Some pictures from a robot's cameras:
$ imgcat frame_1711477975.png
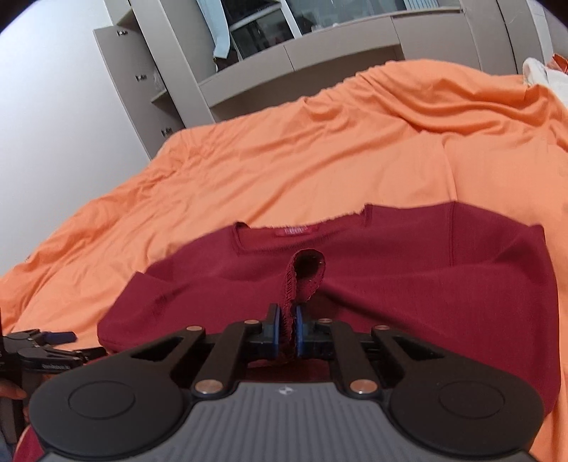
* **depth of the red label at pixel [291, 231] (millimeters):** 333
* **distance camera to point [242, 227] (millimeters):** 379
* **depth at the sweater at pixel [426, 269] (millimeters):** 204
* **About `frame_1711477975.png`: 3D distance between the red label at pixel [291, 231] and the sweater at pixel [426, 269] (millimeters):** 176
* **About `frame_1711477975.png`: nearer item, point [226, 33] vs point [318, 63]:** point [318, 63]
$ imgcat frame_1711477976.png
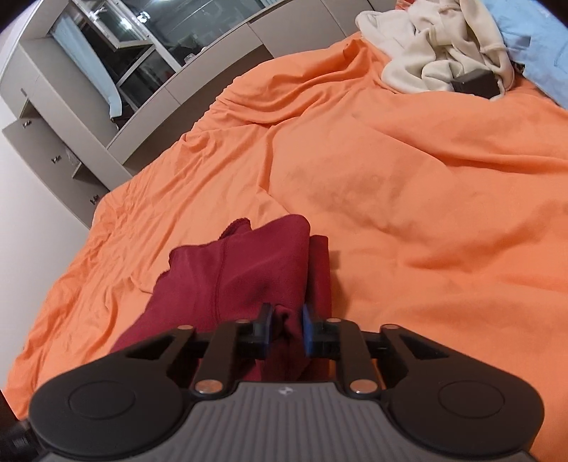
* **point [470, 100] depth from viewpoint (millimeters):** 204
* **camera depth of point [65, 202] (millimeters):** 1625
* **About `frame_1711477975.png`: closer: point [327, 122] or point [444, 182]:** point [444, 182]
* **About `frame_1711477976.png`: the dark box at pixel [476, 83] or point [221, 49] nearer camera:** dark box at pixel [476, 83]
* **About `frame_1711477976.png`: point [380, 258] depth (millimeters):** 220
